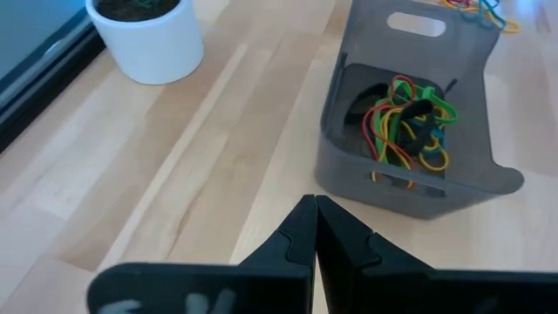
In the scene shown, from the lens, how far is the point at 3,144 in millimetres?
263

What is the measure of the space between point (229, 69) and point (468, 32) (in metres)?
0.251

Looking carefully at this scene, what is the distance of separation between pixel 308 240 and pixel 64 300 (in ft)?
0.751

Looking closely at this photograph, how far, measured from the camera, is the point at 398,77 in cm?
29.2

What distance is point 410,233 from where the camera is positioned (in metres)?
0.242

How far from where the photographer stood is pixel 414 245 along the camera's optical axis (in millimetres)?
237

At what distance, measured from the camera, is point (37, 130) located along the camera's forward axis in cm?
27.5

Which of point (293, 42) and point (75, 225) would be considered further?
point (293, 42)

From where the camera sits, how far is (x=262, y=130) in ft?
0.946

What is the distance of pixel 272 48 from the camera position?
1.149ft

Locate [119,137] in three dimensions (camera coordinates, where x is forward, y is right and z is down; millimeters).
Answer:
(276, -160, -23)

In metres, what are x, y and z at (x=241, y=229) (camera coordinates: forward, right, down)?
(0.237, -0.034, 0.058)

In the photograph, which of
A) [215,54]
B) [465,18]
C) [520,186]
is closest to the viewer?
[520,186]

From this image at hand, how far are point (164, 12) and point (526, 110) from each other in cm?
40.4

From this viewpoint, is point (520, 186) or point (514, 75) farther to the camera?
point (514, 75)

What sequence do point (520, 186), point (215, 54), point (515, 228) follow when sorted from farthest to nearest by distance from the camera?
1. point (215, 54)
2. point (515, 228)
3. point (520, 186)

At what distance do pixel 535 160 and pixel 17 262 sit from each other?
47.6 centimetres

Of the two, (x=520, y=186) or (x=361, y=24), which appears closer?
(x=520, y=186)

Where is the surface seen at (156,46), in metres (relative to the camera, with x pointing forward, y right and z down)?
(0.273, -0.122, -0.111)

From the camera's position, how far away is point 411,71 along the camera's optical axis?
329 mm

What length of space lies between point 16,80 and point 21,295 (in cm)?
21.5

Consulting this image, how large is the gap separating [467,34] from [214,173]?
0.924 feet

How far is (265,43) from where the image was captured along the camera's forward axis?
354mm
